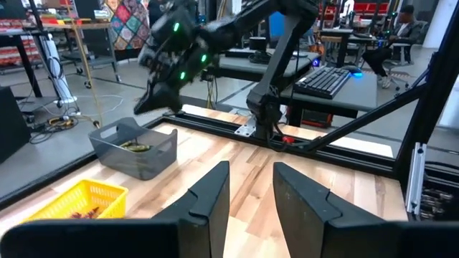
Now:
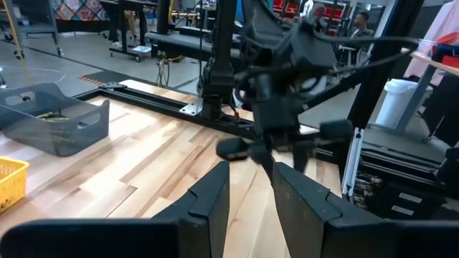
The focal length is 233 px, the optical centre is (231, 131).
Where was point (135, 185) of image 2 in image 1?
hidden
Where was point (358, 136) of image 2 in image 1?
[420, 151]
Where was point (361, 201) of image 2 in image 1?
[430, 218]
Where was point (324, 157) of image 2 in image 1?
[383, 172]
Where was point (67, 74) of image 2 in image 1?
[126, 97]
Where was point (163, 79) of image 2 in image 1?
[212, 98]
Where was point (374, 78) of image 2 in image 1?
[433, 93]
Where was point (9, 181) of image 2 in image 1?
[116, 204]
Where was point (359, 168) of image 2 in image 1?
[424, 183]
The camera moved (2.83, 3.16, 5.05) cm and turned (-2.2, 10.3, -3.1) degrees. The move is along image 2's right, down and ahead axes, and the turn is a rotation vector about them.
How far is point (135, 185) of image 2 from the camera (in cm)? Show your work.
In image 1: hidden, so can't triangulate
Estimated depth ~ 41.7 cm
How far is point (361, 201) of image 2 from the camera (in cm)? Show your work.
In image 1: (430, 218)
Lens distortion: small
Without the rotation = (430, 218) rotated by (2.2, -10.3, 3.1) degrees = (361, 207)
Disparity in y = 207 - 201 = 6 px, too small to triangulate
Estimated depth ~ 59.5 cm
